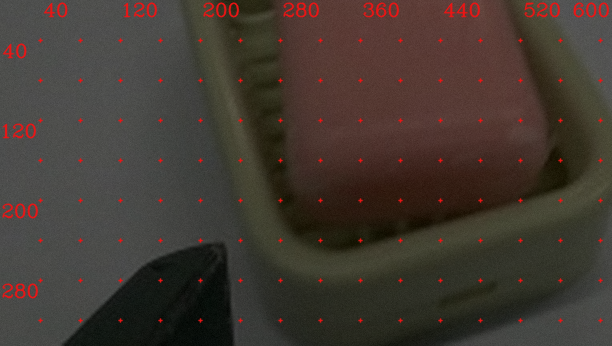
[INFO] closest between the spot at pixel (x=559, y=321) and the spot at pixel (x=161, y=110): The spot at pixel (x=559, y=321).
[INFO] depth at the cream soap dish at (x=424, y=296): 14 centimetres.
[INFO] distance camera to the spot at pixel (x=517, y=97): 14 centimetres.
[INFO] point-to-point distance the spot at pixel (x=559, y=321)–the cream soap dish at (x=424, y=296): 4 centimetres.
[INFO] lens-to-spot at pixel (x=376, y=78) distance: 14 centimetres.
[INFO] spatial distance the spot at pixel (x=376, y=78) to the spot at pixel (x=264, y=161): 3 centimetres.
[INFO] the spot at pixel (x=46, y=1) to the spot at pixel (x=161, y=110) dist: 6 centimetres.
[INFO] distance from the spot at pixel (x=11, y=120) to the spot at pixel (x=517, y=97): 14 centimetres.
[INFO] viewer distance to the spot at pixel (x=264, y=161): 16 centimetres.
